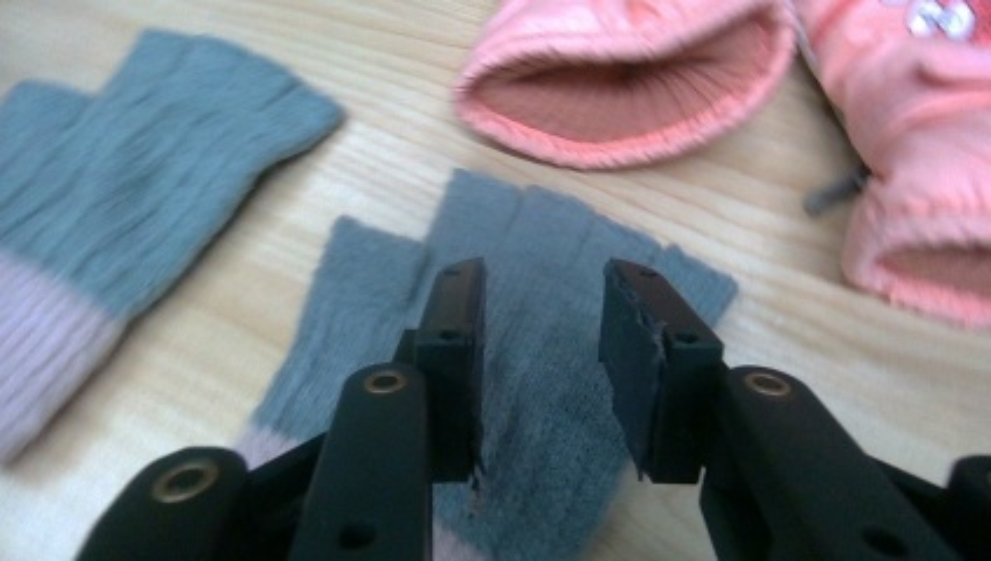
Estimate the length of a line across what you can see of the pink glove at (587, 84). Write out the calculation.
Actual span ≈ 9.6 cm
Endpoints: (456, 84), (774, 84)
Apparent span = 774 − 456 = 318 px
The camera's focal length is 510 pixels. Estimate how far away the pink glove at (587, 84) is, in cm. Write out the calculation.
Distance = focal length × actual span / apparent span = 510 × 9.6 / 318 = 15.4 cm
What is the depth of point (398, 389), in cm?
6.8
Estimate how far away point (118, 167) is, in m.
0.169
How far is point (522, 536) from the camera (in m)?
0.113
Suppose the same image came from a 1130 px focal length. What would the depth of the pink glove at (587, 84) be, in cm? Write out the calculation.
Distance = focal length × actual span / apparent span = 1130 × 9.6 / 318 = 34.1 cm
